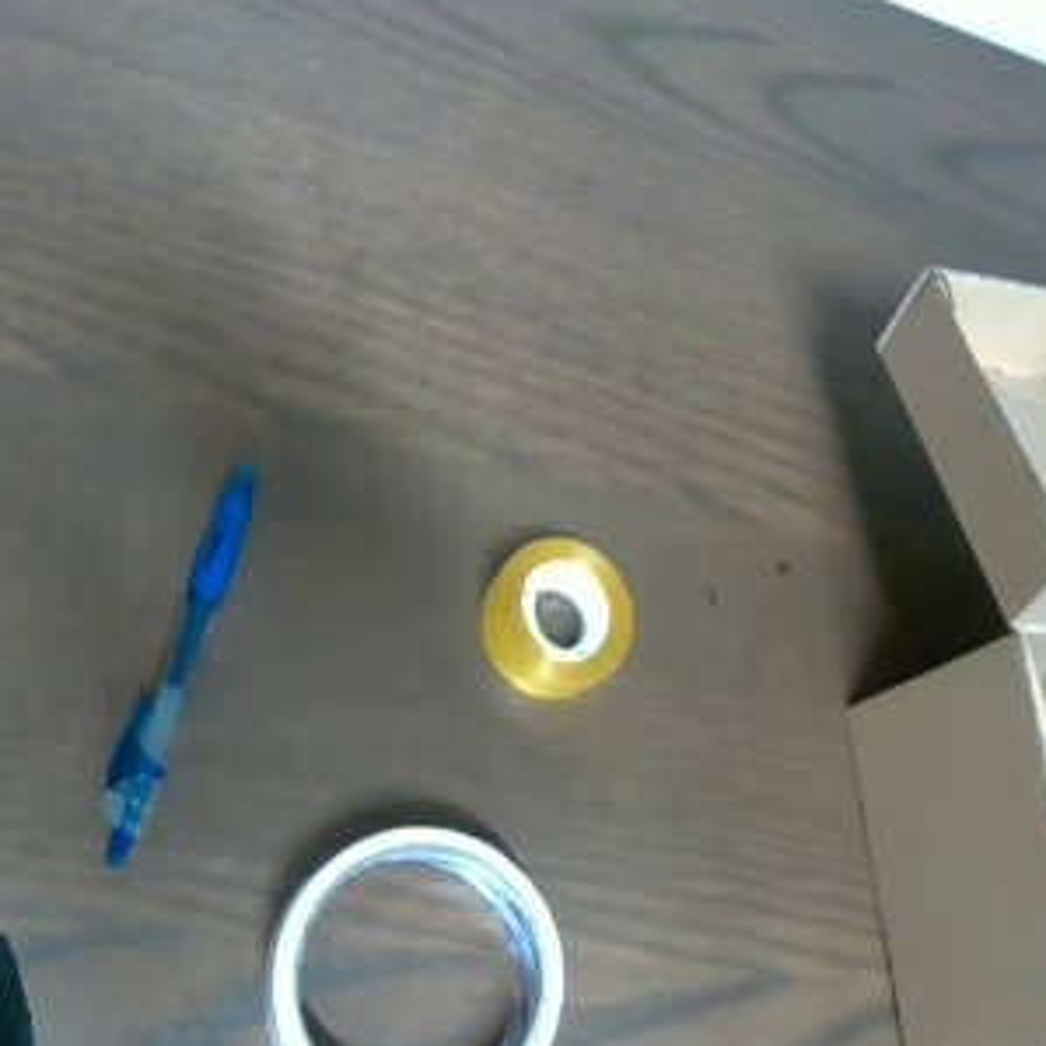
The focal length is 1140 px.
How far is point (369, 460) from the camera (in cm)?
42.5
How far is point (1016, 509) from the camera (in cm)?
38.6
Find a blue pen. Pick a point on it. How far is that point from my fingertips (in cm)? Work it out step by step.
Where the fingertips would meet: pixel (526, 994), depth ≈ 9.5 cm
Blue pen: pixel (138, 753), depth ≈ 35.3 cm
Ahead = object depth - fingertip depth = 35.3 - 9.5 = 25.8 cm
Right of the fingertips ≈ -12.4 cm
Down from the fingertips ≈ 1.7 cm
Distance = √(ahead² + right² + down²) = √(25.8² + (-12.4)² + 1.7²) = 28.7 cm
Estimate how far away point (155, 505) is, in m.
0.390
